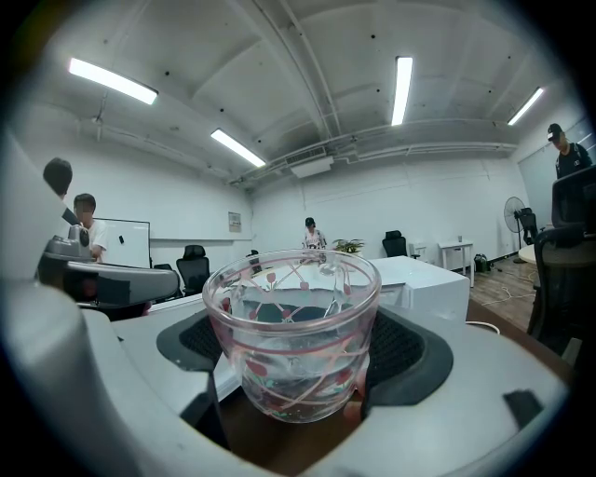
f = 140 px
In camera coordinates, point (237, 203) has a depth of 391cm.
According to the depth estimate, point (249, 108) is 187cm from the camera.
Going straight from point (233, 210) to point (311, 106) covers 316cm.
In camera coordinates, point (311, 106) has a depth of 191cm.
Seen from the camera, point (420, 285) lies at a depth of 16cm.
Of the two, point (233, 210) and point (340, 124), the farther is point (233, 210).
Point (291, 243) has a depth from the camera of 381cm.
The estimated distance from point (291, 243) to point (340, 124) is 313cm.
